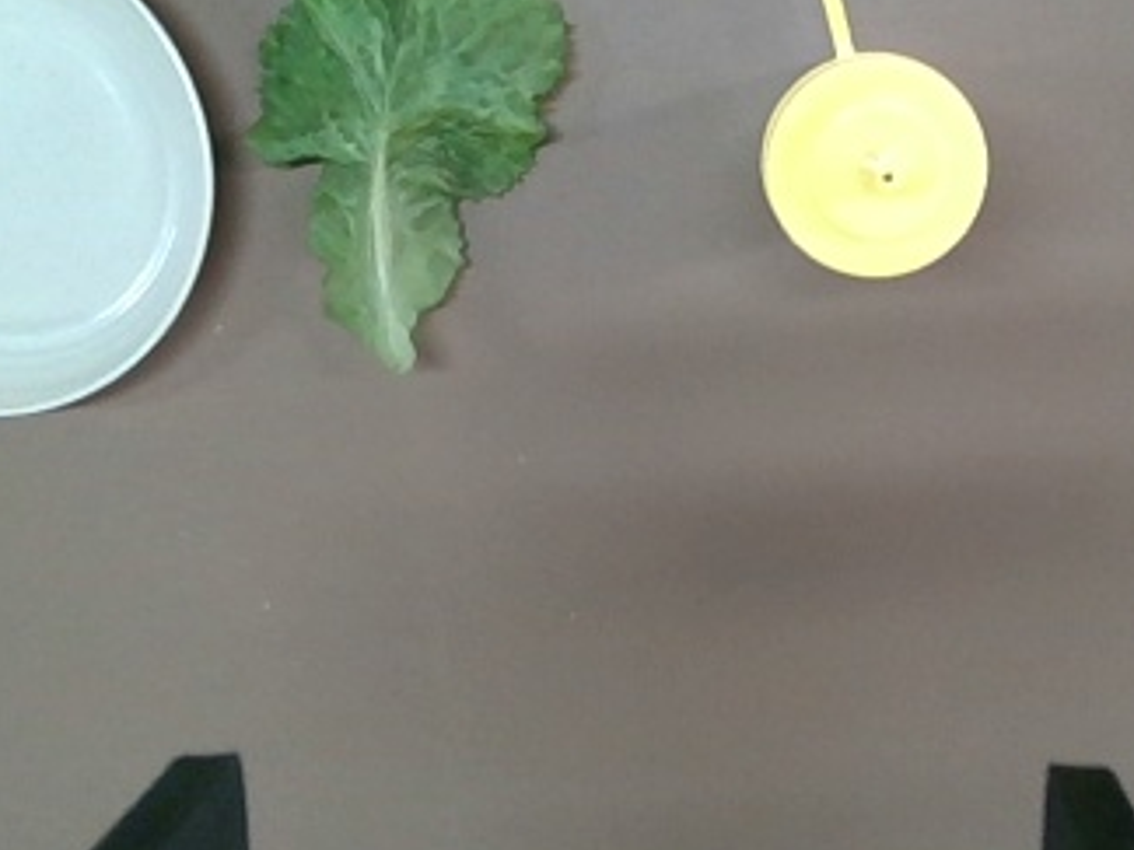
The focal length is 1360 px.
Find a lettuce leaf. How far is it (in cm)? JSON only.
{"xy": [414, 57], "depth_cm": 51.9}
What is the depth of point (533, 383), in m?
0.56
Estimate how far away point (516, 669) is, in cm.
57.6
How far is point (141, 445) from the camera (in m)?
0.57
